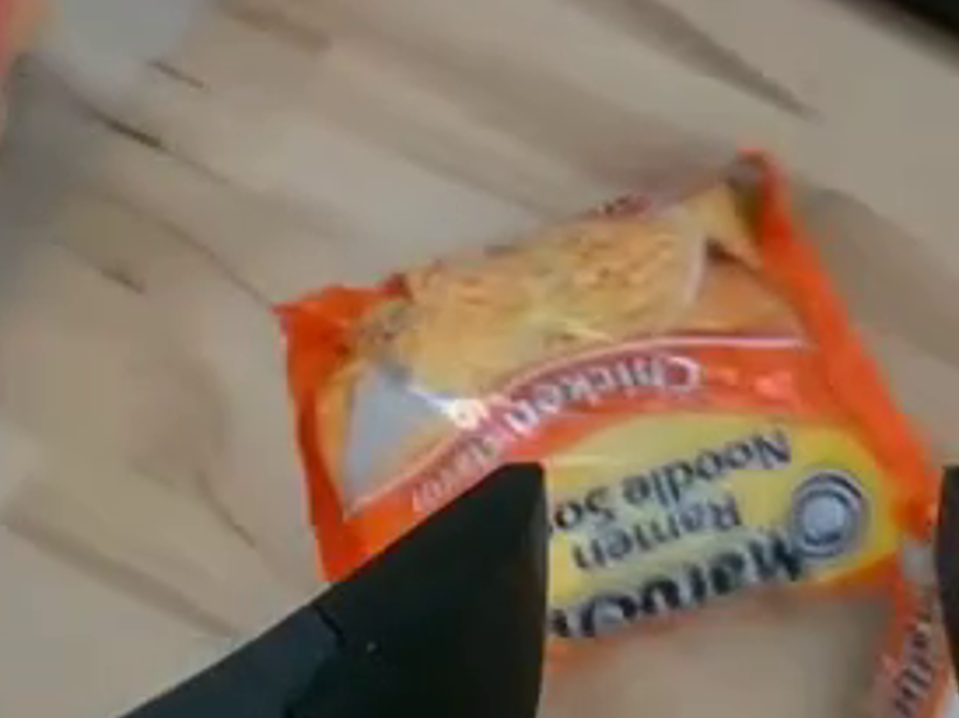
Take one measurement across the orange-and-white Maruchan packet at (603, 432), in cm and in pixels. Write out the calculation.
Physical span ~ 13.2 cm
Edges: (317, 524), (861, 350)
Span in pixels = sqrt((861 - 317)**2 + (524 - 350)**2) = 571 px
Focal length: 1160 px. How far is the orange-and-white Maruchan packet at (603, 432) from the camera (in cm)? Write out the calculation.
Distance = focal length * physical span / span in pixels = 1160 * 13.2 / 571 = 26.8 cm
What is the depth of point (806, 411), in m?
0.26
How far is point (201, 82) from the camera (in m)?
0.31
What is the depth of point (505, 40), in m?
0.33
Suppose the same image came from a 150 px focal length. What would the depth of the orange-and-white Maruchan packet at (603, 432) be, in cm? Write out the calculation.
Distance = focal length * physical span / span in pixels = 150 * 13.2 / 571 = 3.5 cm
